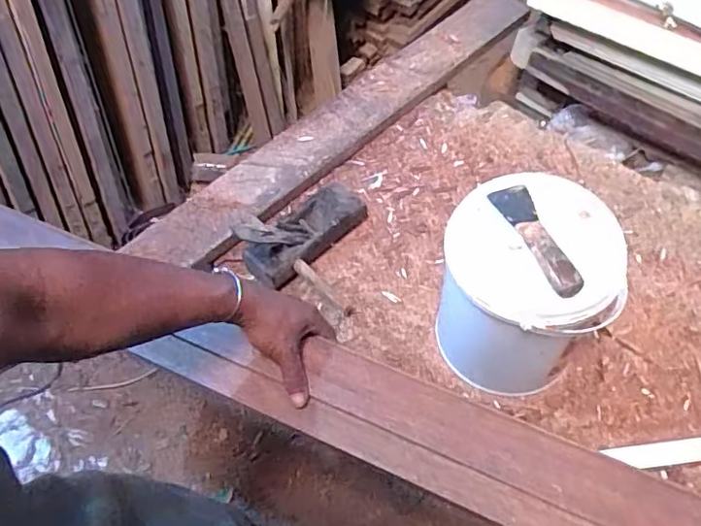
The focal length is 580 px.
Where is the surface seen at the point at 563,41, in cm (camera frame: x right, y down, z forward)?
(35.3, -36.8, 96.2)

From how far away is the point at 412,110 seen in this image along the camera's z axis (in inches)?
40.60

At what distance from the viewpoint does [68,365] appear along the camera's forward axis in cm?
164.2

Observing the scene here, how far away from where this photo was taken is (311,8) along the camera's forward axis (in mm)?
1916

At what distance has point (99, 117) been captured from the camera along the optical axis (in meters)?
1.59

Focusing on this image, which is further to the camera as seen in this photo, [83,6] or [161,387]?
[161,387]

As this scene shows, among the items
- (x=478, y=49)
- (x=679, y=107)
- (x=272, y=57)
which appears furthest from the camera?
(x=272, y=57)

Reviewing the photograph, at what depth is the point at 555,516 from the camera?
0.57 metres

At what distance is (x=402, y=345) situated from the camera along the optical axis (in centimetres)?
77.4

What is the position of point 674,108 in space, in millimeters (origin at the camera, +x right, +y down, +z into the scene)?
(493, -236, 883)

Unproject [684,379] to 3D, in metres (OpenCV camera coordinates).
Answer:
(0.416, 0.146, 0.724)

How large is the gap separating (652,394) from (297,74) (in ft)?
5.64

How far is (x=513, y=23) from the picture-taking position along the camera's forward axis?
1.11 metres

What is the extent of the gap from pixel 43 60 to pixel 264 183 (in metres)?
0.82

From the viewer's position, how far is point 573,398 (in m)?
0.71

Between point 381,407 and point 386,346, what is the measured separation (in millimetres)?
148

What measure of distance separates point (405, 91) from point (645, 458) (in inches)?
27.48

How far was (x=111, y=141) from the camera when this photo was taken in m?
1.65

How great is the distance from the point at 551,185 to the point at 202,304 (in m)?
0.39

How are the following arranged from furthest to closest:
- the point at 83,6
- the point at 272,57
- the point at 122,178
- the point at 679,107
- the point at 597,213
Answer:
the point at 272,57 > the point at 122,178 > the point at 83,6 > the point at 679,107 > the point at 597,213

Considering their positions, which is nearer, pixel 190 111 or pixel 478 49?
pixel 478 49

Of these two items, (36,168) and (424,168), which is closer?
(424,168)

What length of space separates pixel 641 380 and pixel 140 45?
141.3 cm
